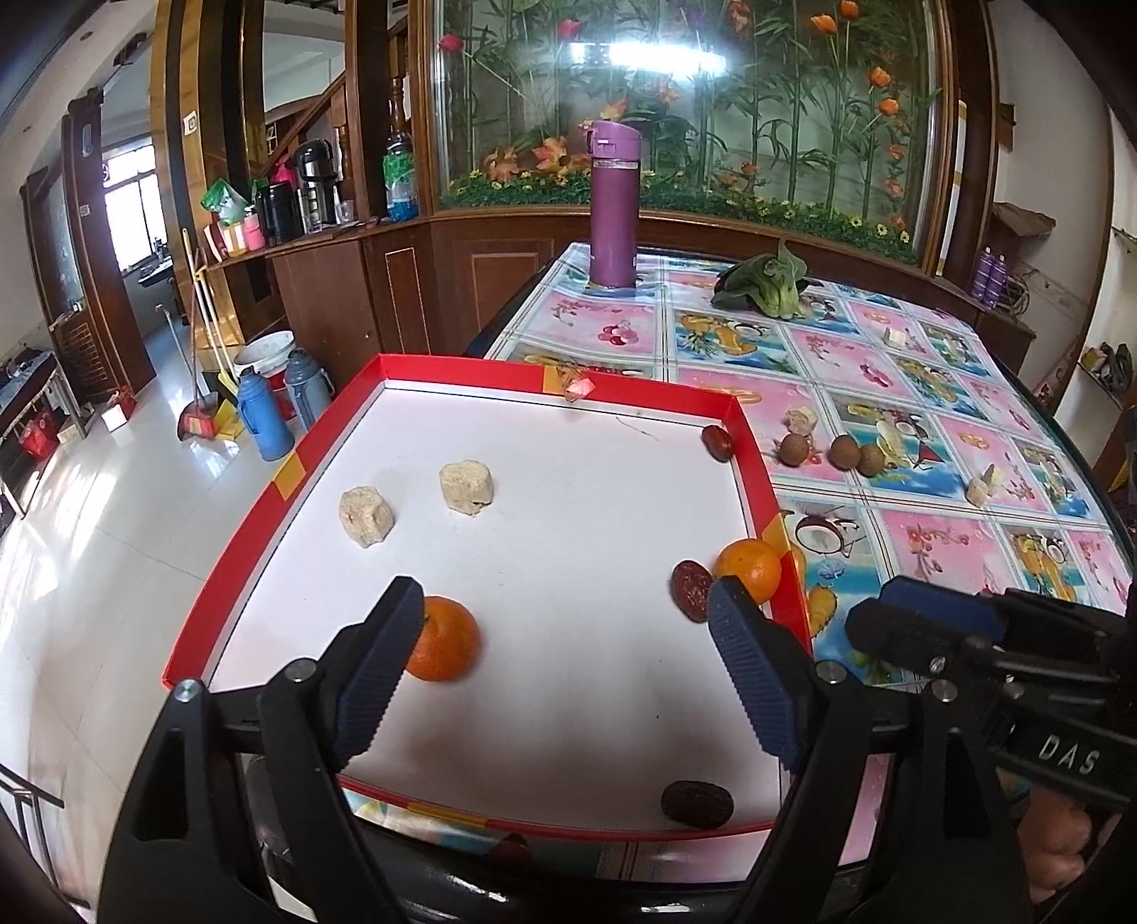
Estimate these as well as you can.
<question>Suppose the purple bottle at <613, 146> were placed in the pale chunk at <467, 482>'s spot. Would it appear smaller in the camera image than it does now?</question>
<answer>no</answer>
<question>Pulled directly away from the camera, would the purple bottle at <613, 146> lead the way ahead of the pale chunk?</question>
<answer>yes</answer>
